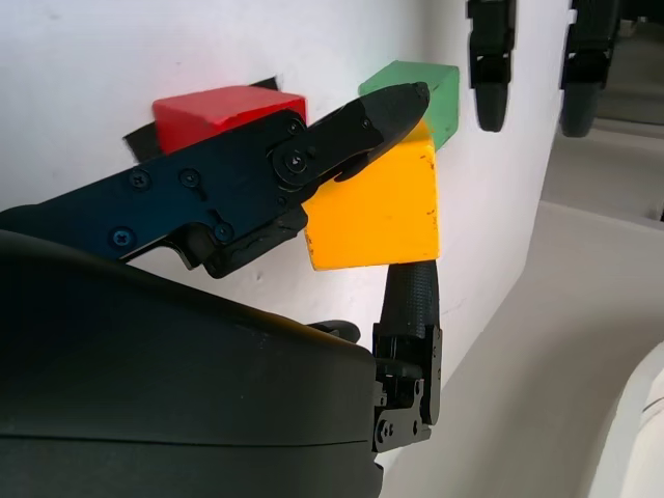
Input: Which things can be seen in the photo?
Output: There are red, green and yellow-orange blocks, black gripper parts and a white surface.
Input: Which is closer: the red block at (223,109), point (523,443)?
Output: Going with the red block at (223,109).
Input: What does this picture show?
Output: A black robotic gripper is at a yellow-orange block above a white surface, with a red block and a green block nearby and other dark gripper parts in view.
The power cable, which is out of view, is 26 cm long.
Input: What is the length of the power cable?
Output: The power cable is 26 cm long.
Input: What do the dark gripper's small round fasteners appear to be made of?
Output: They appear to be made of metal.
